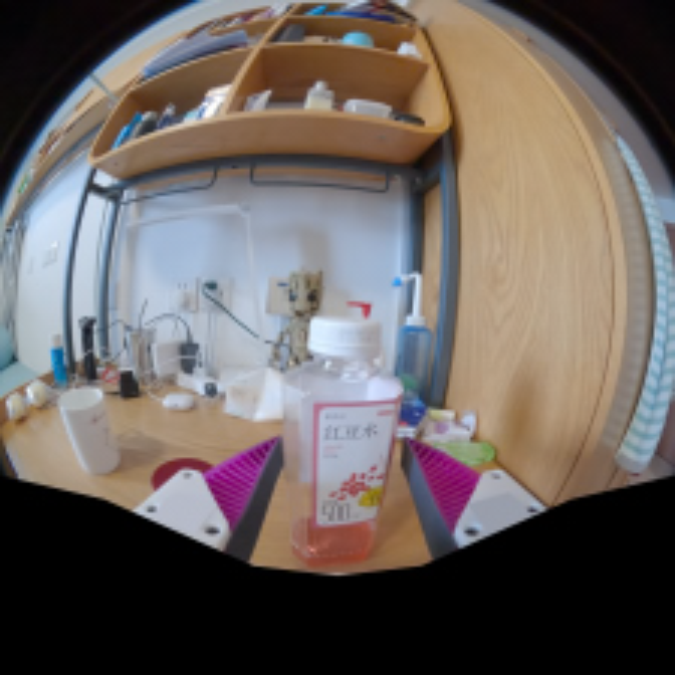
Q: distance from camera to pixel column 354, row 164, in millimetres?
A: 459 millimetres
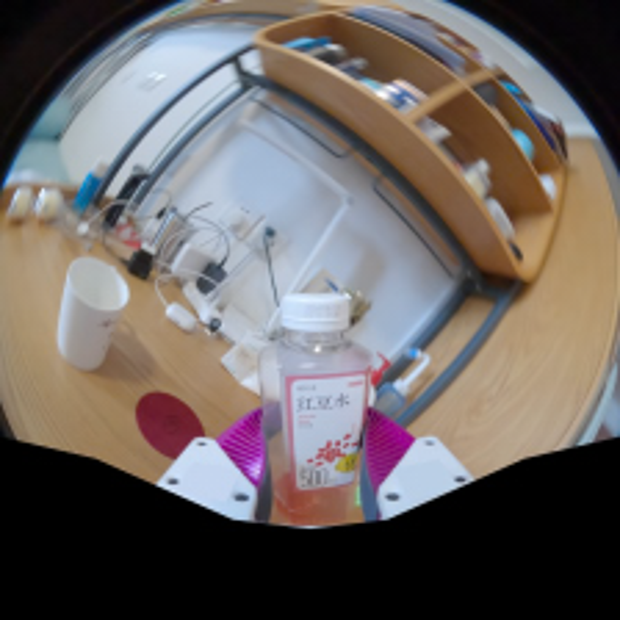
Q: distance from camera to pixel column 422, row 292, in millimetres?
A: 601 millimetres
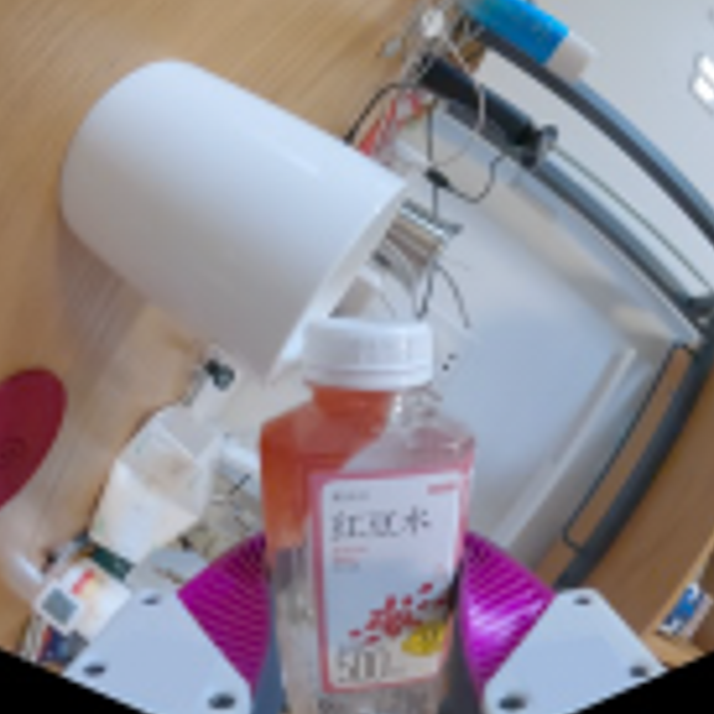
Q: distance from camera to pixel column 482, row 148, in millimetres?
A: 553 millimetres
